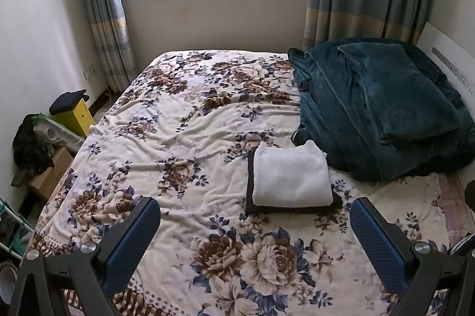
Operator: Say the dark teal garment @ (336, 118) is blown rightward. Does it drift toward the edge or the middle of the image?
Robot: The edge.
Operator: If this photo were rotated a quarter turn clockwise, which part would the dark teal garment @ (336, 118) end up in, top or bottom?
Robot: Bottom.
